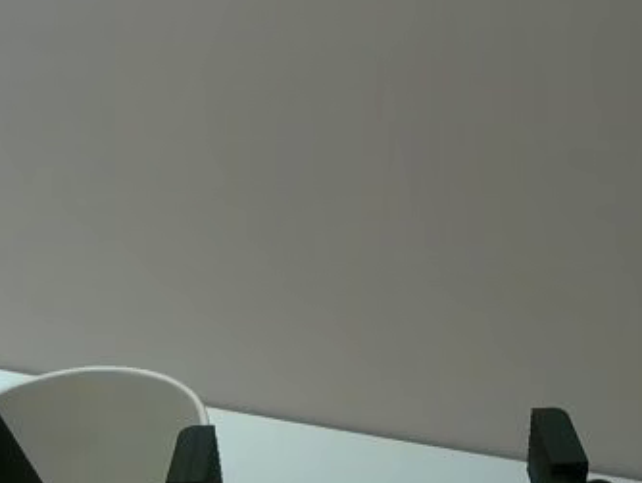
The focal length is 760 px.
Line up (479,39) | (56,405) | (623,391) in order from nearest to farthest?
(56,405) < (479,39) < (623,391)

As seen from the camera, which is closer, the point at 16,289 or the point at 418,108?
the point at 418,108

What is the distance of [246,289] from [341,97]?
12.5cm

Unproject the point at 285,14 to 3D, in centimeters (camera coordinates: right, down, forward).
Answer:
(-1.7, -10.9, 36.0)

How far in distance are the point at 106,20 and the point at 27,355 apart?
0.228 meters

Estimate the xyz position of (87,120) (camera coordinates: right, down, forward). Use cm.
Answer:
(-12.7, -6.6, 41.6)

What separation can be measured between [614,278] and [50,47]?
313 mm

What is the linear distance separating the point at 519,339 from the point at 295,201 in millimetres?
137

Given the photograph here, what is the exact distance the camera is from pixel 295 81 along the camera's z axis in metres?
0.371

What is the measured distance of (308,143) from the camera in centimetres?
38.2

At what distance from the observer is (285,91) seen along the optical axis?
0.375 meters

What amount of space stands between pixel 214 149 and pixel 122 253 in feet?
0.301

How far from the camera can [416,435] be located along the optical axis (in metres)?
0.431

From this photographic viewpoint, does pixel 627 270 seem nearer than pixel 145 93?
Yes

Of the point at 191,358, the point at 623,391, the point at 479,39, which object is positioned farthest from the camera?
the point at 191,358

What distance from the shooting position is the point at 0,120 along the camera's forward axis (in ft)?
1.423

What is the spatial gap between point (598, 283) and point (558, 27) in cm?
12.5

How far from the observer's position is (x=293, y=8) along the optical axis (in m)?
0.357

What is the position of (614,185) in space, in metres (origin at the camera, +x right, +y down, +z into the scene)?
(0.136, -0.026, 0.343)

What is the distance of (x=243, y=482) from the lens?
406mm

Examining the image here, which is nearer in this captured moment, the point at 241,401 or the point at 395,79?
the point at 395,79

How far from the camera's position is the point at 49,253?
1.509 ft

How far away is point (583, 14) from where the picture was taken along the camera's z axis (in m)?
0.318
